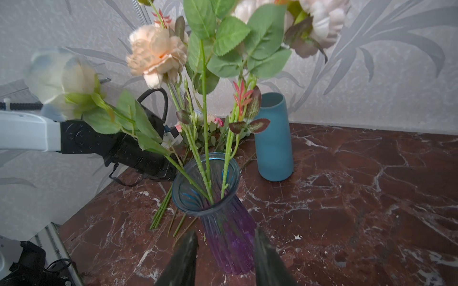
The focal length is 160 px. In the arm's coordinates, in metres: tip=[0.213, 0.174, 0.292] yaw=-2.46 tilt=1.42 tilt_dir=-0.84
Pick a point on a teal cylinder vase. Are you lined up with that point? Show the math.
Teal cylinder vase: at (272, 138)
Spot straight below the gripper: below the image
Gap right in the image ~ 0.084 m
Gap up in the image ~ 0.262 m
Image right, in the arm's axes = (cos(yaw), sin(yaw)) = (cos(-2.46), sin(-2.46)) = (-0.777, -0.630)
Image up, in the arm's axes = (-sin(yaw), cos(yaw)) = (0.630, -0.777)
Move = gap right * image right + gap up * image up = 0.084 * (-0.777, -0.630) + 0.262 * (0.630, -0.777) = (0.100, -0.256) m
Goal = tip + move = (0.213, 0.174) + (0.100, -0.256) = (0.313, -0.082) m
Length of the move = sqrt(0.100**2 + (-0.256)**2) = 0.275 m
Lined up (within 0.02 m)? 0.275 >= 0.02, so no
